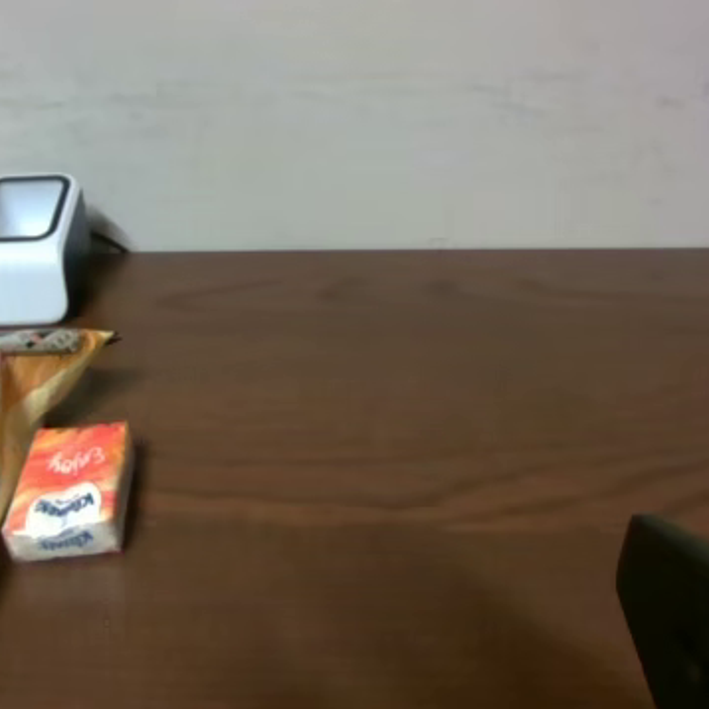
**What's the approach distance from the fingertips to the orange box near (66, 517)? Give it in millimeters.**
Around 163 millimeters forward.

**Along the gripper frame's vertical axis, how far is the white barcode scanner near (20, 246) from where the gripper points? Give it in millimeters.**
Go 56 millimeters down.

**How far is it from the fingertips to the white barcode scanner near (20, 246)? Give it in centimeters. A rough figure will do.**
45 centimeters in a straight line.

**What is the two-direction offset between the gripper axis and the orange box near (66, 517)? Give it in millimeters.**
You'd move 98 millimeters left and 119 millimeters down.

